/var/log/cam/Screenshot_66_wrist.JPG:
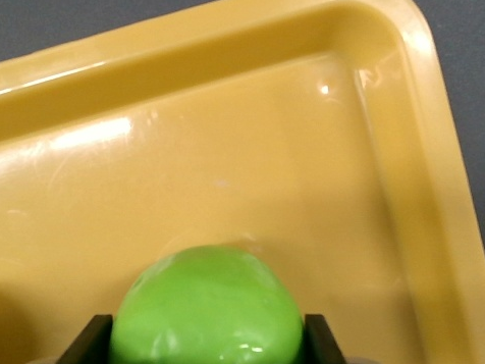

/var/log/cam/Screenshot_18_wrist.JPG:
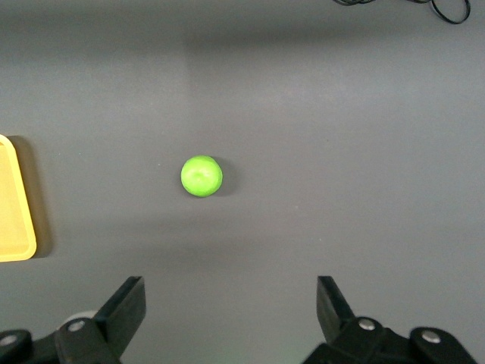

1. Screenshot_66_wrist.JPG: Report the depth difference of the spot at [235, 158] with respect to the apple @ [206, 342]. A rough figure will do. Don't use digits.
Sixty-five millimetres.
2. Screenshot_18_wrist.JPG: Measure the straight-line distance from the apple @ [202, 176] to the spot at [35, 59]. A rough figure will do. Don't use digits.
Four hundred six millimetres.
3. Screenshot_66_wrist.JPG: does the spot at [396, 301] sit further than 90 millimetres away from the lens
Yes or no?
Yes.
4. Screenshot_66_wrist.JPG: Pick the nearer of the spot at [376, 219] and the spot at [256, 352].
The spot at [256, 352].
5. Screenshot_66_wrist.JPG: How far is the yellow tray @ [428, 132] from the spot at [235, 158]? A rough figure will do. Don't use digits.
Eighty-two millimetres.
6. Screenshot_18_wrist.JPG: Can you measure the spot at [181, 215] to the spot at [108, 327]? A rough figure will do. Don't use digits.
Five hundred four millimetres.
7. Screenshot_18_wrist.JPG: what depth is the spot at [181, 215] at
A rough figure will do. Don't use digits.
Six hundred thirteen millimetres.
